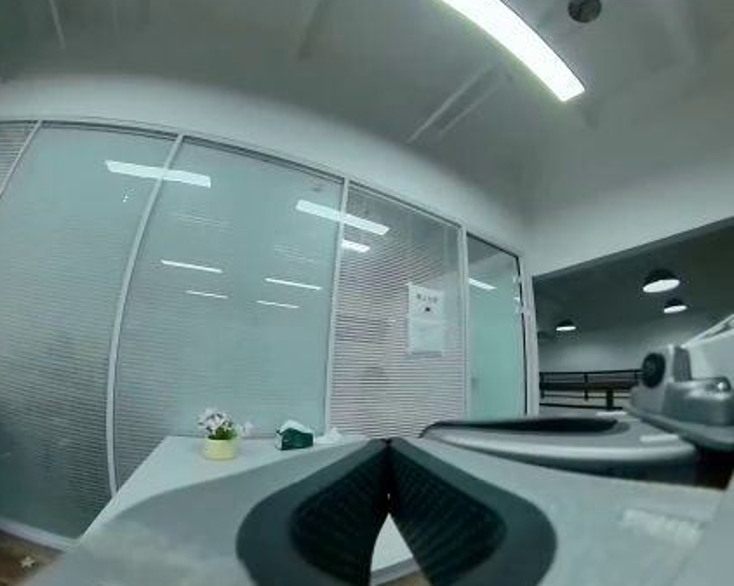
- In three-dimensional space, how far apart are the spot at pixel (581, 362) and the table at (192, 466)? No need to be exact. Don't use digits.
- Five hundred twenty-two centimetres.
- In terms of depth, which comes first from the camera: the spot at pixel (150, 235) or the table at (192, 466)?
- The table at (192, 466).
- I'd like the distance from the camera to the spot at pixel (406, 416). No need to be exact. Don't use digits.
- One hundred fifty-one centimetres.
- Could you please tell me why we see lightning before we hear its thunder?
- Light travels much faster through air than sound does.
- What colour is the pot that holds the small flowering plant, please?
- Pale yellow
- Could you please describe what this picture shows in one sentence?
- A wide-angle view from a gripper's camera shows an indoor space with glass partitions and blinds, a white surface holding a small potted plant and a tissue pack, and dark gripper fingers in the foreground.
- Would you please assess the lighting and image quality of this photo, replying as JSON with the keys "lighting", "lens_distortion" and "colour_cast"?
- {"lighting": "artificial ceiling lights, somewhat dim overall", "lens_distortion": "strong wide-angle curvature", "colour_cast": "cool, slightly green"}
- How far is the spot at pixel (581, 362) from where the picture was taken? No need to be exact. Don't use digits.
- Three hundred sixty-two centimetres.
